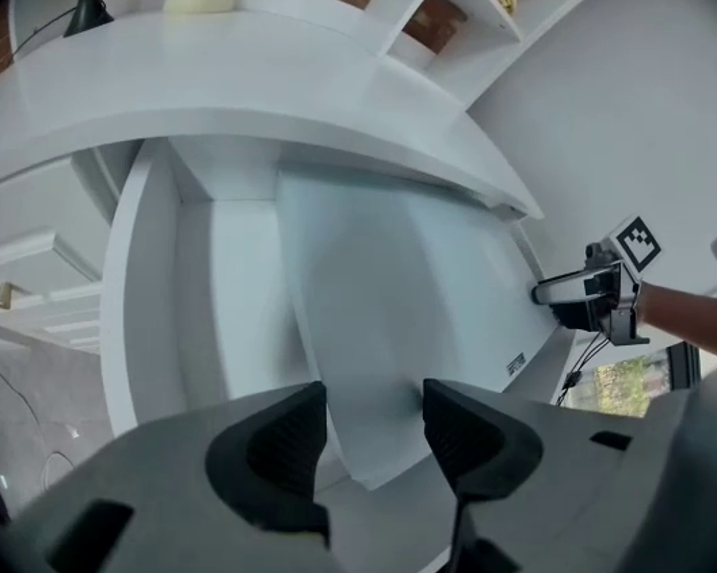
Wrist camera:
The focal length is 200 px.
Question: Taking depth into account, what's the distance between the point at [316, 103] and the point at [538, 301]?
A: 17.8 centimetres
B: 7.9 centimetres
C: 11.9 centimetres
D: 26.9 centimetres
Answer: D

Question: Need depth of the point at [473, 151] from the camera.
A: 11.1 centimetres
B: 5.5 centimetres
C: 2.8 centimetres
D: 22.0 centimetres
Answer: D

Question: which one is more distant the point at [359, 141] or the point at [296, 442]
A: the point at [296, 442]
B: the point at [359, 141]
Answer: B

Question: Say the depth of the point at [498, 308].
A: 4.9 centimetres
B: 8.3 centimetres
C: 14.1 centimetres
Answer: C

Question: Find which of the point at [316, 103] and the point at [538, 301] lies farther from the camera.
A: the point at [538, 301]
B: the point at [316, 103]
Answer: A

